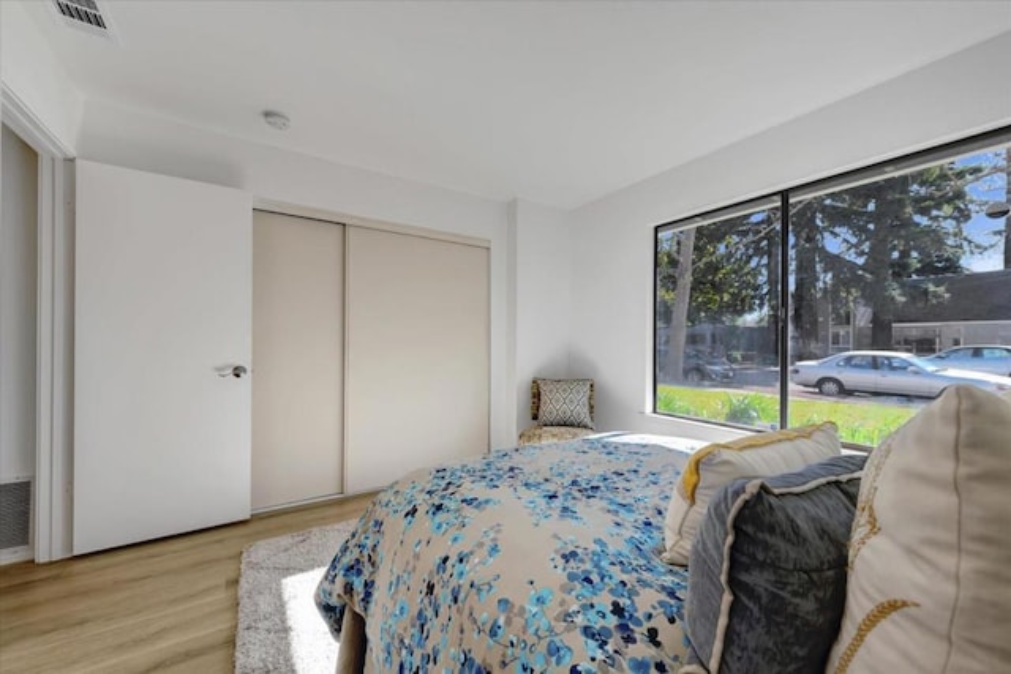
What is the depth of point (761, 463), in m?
0.826
